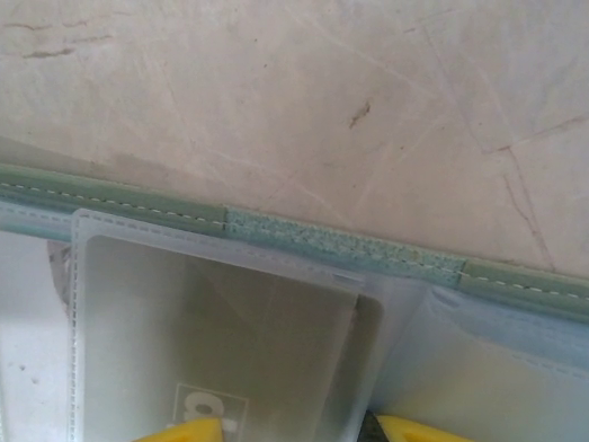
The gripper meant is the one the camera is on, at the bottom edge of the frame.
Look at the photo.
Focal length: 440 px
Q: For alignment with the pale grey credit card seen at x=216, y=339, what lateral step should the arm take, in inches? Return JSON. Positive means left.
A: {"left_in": 0.6}
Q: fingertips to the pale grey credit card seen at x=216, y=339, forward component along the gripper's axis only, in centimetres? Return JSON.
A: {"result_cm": 0.7}
